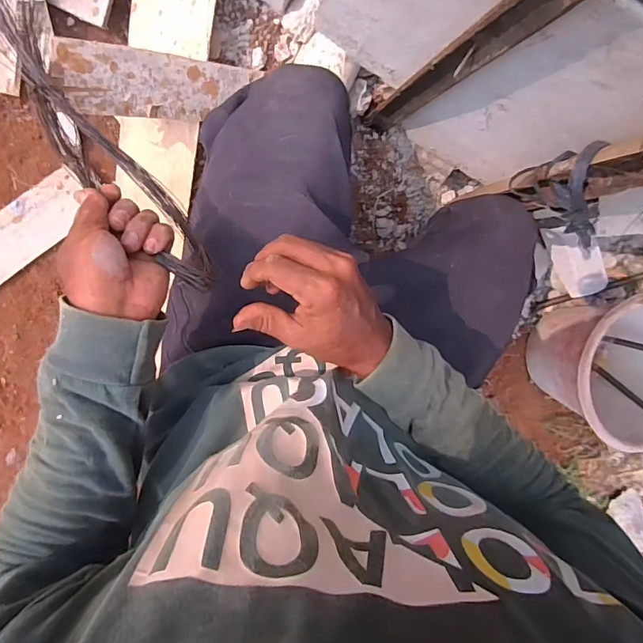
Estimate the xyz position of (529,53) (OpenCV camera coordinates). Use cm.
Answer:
(18.0, -23.5, 40.8)

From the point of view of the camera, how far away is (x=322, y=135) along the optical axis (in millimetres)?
494

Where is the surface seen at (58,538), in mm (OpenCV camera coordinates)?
(-186, 152, 320)

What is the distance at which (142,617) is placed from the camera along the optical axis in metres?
0.195

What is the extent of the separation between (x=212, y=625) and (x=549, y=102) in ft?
1.739

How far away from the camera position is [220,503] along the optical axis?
0.245 metres

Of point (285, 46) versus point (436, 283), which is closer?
point (436, 283)

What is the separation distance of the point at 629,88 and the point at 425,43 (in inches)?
7.45

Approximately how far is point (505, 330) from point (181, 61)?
0.523 m

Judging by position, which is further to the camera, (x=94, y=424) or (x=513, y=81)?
(x=513, y=81)

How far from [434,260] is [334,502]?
14.05 inches

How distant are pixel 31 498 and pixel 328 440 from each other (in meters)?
0.213

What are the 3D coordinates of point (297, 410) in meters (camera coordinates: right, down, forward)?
(-0.017, 0.061, 0.323)

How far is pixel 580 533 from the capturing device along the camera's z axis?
36.4cm

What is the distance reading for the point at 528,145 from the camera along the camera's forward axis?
0.583 metres

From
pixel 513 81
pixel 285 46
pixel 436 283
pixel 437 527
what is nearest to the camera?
pixel 437 527

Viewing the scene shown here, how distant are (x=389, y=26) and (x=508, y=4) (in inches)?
6.07

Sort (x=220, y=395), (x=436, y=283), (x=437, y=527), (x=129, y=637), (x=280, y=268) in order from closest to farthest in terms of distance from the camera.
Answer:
(x=129, y=637)
(x=437, y=527)
(x=280, y=268)
(x=220, y=395)
(x=436, y=283)

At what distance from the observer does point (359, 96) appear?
68.3 cm

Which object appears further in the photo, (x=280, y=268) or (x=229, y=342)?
(x=229, y=342)

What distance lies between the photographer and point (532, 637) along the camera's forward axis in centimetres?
22.6

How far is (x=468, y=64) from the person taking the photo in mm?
439

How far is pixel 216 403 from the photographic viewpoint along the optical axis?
396mm
